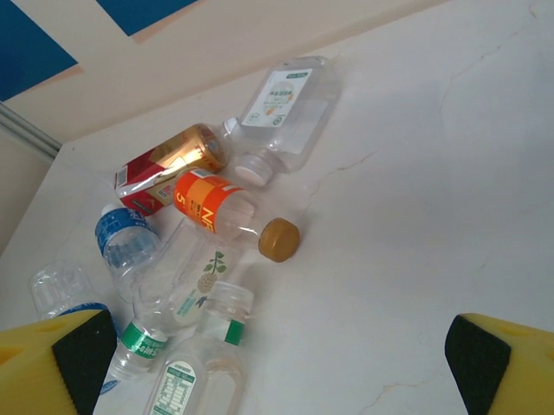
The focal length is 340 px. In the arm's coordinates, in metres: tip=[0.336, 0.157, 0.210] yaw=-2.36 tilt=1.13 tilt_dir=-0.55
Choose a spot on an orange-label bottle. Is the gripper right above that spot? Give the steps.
Orange-label bottle: pixel (201, 192)
Where the gripper would land: (401, 397)
Error right in the picture ~ -0.157 m
Error up in the picture ~ 0.190 m
Picture right, in the arm's axes = (cos(yaw), sin(yaw)) = (cos(-2.36), sin(-2.36)) = (-0.710, -0.704)
Picture up, in the arm's axes = (-sin(yaw), cos(yaw)) = (0.704, -0.710)
Move = error right * picture right + error up * picture up = -0.157 * (-0.710, -0.704) + 0.190 * (0.704, -0.710) = (0.245, -0.024) m
Target = tip + move = (0.336, 0.157) + (0.245, -0.024) = (0.581, 0.133) m
Distance to move = sqrt(0.245**2 + (-0.024)**2) = 0.246 m
Lined up (within 0.02 m)? 0.246 >= 0.02, so no
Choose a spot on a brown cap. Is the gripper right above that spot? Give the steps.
Brown cap: pixel (280, 238)
Where the gripper would land: (401, 397)
Error right in the picture ~ -0.076 m
Error up in the picture ~ 0.126 m
Picture right, in the arm's axes = (cos(yaw), sin(yaw)) = (cos(-2.36), sin(-2.36)) = (-0.710, -0.704)
Picture up, in the arm's axes = (-sin(yaw), cos(yaw)) = (0.704, -0.710)
Move = error right * picture right + error up * picture up = -0.076 * (-0.710, -0.704) + 0.126 * (0.704, -0.710) = (0.143, -0.036) m
Target = tip + move = (0.336, 0.157) + (0.143, -0.036) = (0.479, 0.121) m
Distance to move = sqrt(0.143**2 + (-0.036)**2) = 0.147 m
Lined up (within 0.02 m)? 0.147 >= 0.02, so no
